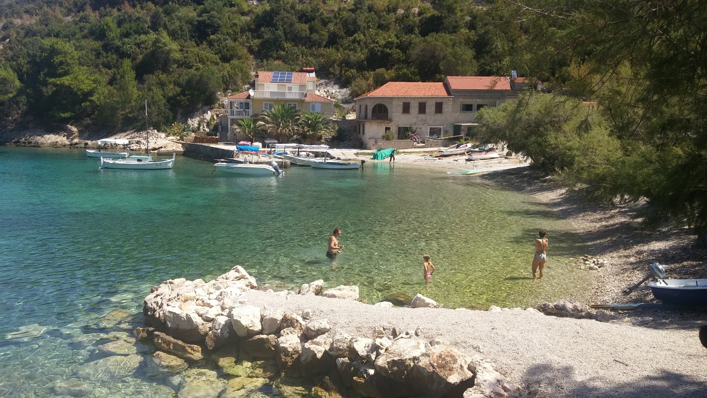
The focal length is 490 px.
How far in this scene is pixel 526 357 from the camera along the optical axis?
23.9 feet

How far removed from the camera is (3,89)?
71000 mm

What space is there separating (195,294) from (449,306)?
18.6 ft

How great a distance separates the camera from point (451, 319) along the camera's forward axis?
870 cm

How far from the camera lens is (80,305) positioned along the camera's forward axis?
35.9ft

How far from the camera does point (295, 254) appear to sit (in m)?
15.4

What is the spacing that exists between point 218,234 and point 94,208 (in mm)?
8941

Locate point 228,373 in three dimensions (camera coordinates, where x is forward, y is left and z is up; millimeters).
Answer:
(8250, 2129, -2970)

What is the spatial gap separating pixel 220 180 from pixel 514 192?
19936 mm

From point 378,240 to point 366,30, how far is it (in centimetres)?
6254

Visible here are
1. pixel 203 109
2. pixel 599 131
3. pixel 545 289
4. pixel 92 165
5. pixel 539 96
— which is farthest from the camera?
pixel 203 109

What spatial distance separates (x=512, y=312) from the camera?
9367 millimetres

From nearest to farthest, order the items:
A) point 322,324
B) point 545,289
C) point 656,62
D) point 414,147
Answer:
point 656,62 < point 322,324 < point 545,289 < point 414,147

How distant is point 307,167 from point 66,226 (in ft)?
84.6

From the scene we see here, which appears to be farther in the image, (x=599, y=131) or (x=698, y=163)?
(x=599, y=131)

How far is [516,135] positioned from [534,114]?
6.41 ft

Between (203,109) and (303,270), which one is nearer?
(303,270)

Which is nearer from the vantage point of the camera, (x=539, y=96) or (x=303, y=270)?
(x=303, y=270)

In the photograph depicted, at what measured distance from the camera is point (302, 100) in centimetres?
5912

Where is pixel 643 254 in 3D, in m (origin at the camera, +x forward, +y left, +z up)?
(14.05, -8.38, -1.59)

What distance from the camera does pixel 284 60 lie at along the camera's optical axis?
73.6 metres

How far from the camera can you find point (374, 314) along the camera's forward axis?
9.05 m

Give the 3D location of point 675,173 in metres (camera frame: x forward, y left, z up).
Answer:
(9.28, -6.15, 0.49)
